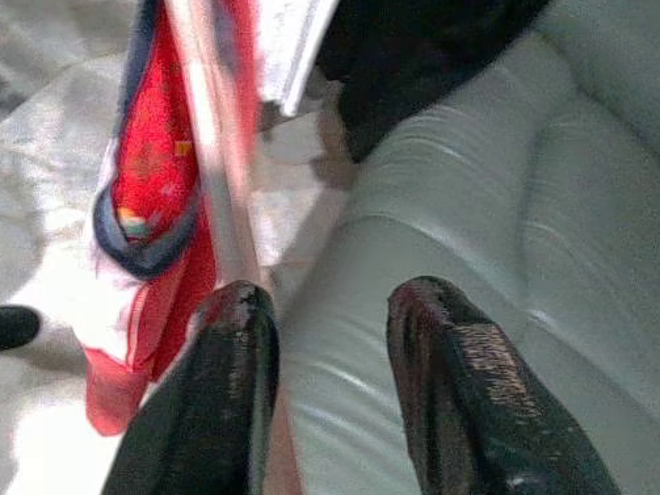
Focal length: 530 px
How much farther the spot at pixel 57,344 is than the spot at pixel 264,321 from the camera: 70 cm.
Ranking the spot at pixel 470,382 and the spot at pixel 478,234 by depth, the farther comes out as the spot at pixel 478,234.
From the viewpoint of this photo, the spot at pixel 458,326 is 8 cm away.
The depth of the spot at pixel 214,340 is 7 cm.
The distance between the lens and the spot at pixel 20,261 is 82 cm.
